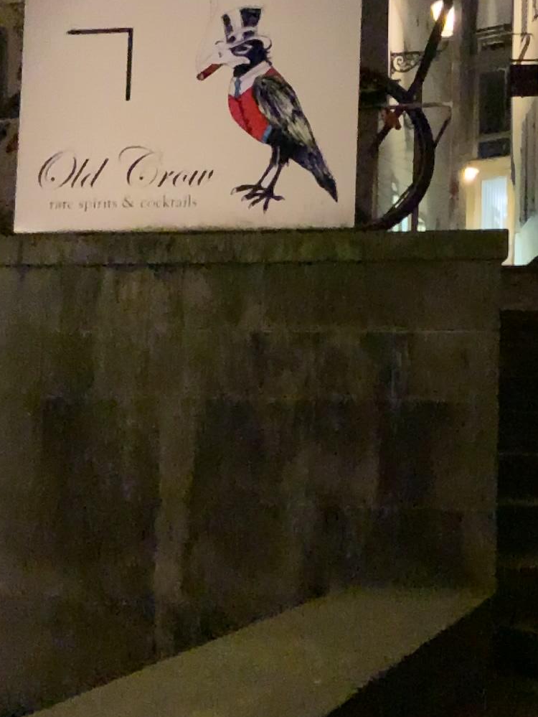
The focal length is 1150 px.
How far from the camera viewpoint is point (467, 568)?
147 inches

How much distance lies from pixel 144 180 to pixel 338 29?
2.82 feet

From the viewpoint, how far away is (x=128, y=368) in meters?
4.03

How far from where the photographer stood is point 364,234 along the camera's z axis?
395cm

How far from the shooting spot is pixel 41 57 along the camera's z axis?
14.0 ft

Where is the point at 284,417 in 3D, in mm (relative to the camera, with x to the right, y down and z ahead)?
(53, 200, 3895)

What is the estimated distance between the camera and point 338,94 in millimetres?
4013

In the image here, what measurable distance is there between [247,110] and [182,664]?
2.29 metres

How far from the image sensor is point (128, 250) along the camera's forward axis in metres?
4.09

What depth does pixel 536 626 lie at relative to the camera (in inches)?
145

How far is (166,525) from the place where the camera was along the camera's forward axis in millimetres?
3958

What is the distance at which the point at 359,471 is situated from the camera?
382 cm

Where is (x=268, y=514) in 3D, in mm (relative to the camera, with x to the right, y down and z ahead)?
(-3, 529, 3878)

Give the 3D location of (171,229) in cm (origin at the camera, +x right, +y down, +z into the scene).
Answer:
(-34, -46, 408)
